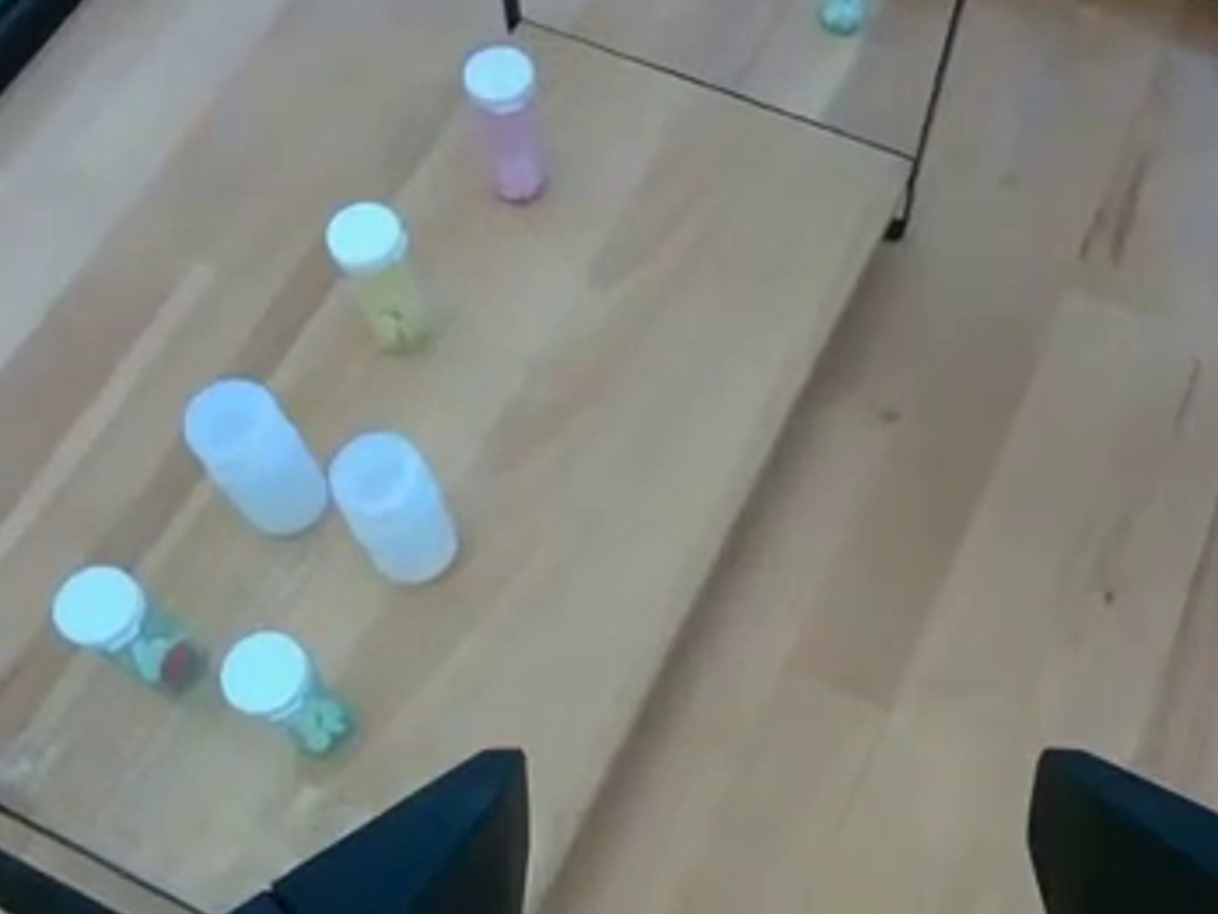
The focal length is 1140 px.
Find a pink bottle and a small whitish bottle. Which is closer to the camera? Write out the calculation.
Pink bottle: pixel (502, 75), depth ~ 43.4 cm
Small whitish bottle: pixel (278, 691), depth ~ 34.8 cm
Compare the depths: 34.8 < 43.4
Answer: small whitish bottle
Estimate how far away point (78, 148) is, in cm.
55.5
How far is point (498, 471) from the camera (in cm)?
44.5
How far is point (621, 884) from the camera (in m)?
0.431
